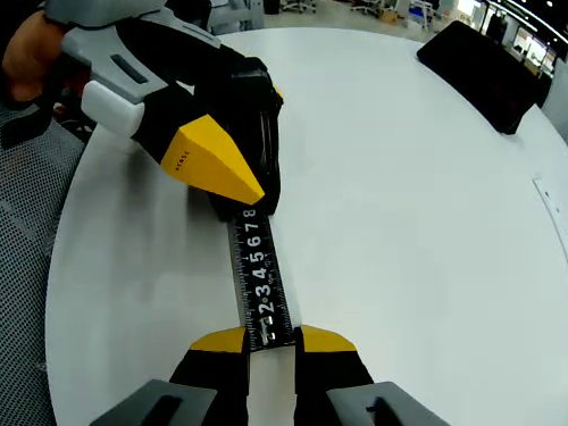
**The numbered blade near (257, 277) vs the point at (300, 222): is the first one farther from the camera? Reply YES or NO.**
NO

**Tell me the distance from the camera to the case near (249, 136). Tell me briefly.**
About 0.119 m.

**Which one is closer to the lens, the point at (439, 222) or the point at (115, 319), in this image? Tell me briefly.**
The point at (115, 319) is in front.

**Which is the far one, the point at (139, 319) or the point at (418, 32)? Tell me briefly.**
The point at (418, 32) is the more distant one.

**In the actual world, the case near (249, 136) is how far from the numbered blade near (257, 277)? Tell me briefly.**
I get 0.073 m.

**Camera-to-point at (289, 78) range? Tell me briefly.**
0.268 m or so.

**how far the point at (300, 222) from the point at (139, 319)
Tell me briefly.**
About 0.131 m apart.

